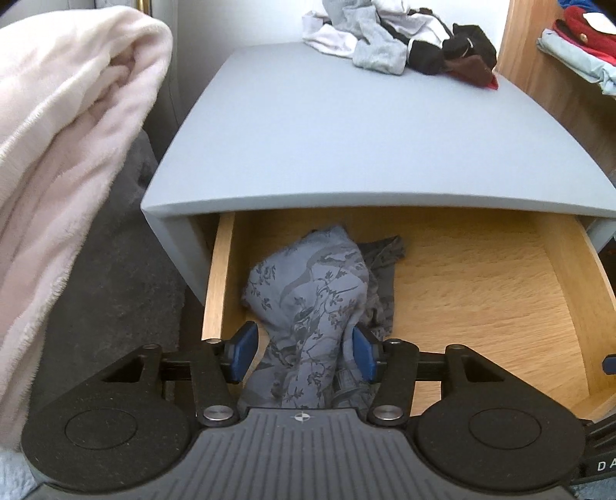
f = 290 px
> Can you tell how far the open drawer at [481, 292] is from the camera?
27.2 centimeters.
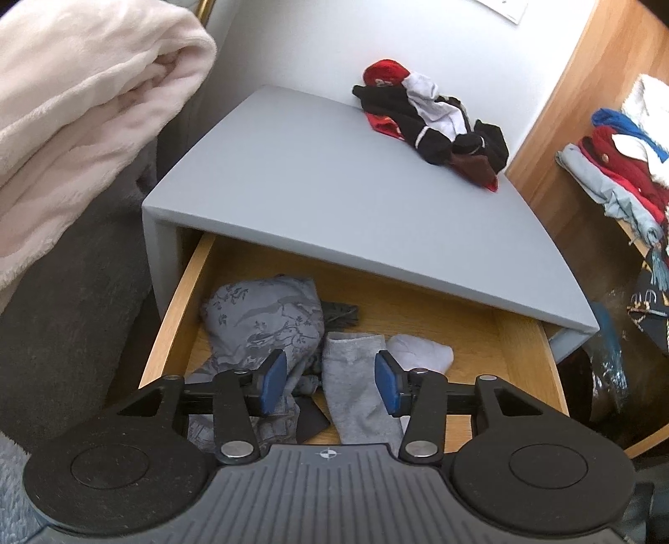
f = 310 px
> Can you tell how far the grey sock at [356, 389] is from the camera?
22.2 centimeters.
